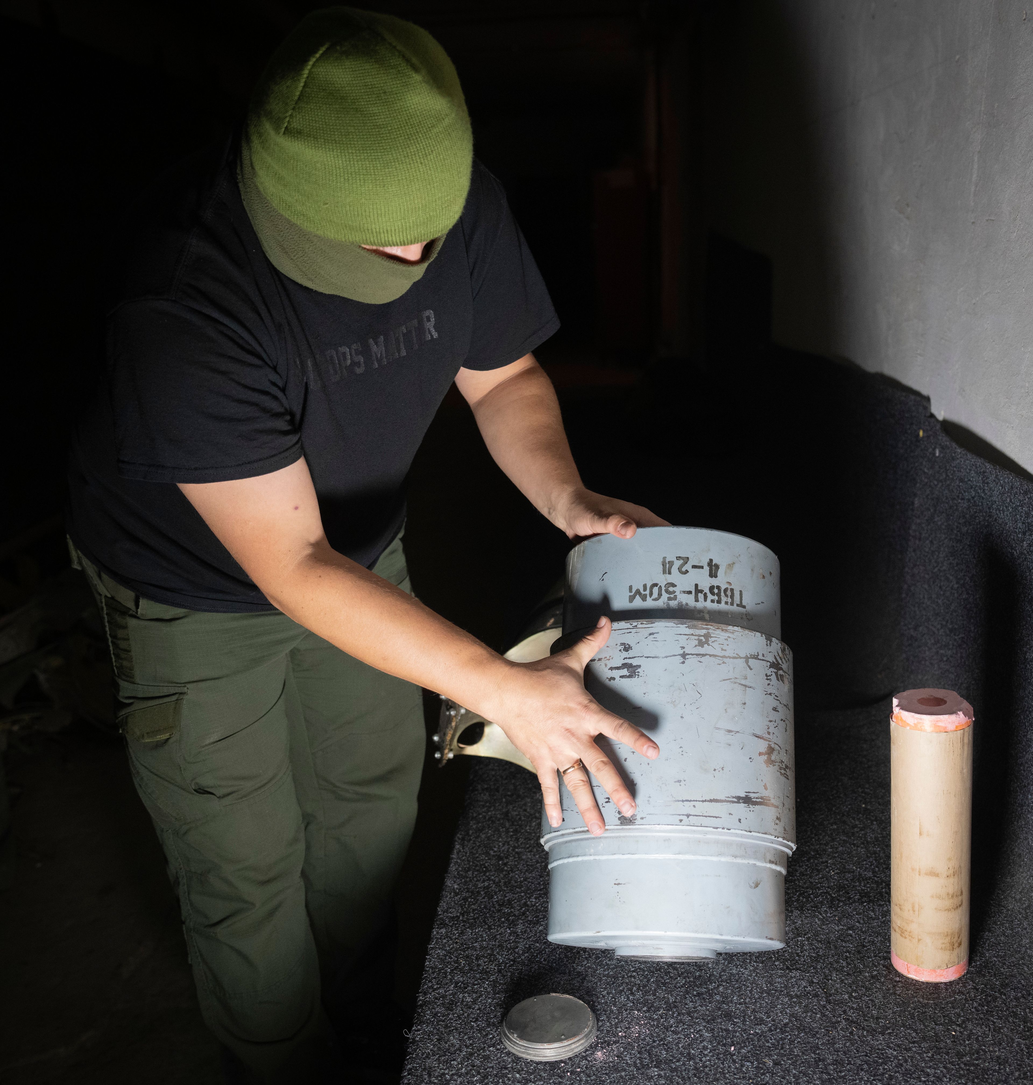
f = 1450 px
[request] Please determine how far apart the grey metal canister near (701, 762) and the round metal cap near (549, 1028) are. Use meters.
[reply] 0.35
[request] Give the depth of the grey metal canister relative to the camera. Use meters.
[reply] 1.47
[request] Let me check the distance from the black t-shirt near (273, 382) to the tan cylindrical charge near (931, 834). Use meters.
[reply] 0.84
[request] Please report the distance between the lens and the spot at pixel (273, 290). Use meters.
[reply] 1.45
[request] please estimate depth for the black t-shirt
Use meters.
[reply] 1.44
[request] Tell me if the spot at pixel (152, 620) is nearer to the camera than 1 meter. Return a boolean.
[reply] False
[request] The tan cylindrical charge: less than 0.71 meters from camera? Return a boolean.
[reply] False
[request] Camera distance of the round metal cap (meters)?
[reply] 1.56
